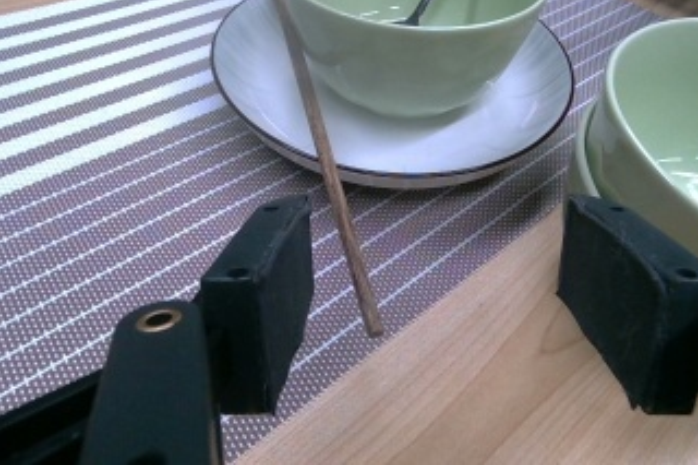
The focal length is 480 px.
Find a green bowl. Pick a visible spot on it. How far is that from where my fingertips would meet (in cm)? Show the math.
Where the fingertips would meet: at (431, 235), depth ≈ 11.4 cm
Green bowl: at (408, 70), depth ≈ 19.0 cm
Forward = object depth - fingertip depth = 19.0 - 11.4 = 7.6 cm
Right of the fingertips ≈ -0.3 cm
Down from the fingertips ≈ -6.1 cm
Total distance = √(forward² + right² + down²) = √(7.6² + (-0.3)² + (-6.1)²) = 9.7 cm
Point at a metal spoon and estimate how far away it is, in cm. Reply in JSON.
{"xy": [417, 12], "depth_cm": 24.8}
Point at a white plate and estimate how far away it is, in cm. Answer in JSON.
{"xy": [439, 151], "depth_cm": 22.7}
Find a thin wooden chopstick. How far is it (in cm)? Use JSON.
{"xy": [304, 84], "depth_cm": 20.4}
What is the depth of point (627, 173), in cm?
12.5
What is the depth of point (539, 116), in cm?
22.8
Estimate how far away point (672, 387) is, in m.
0.073
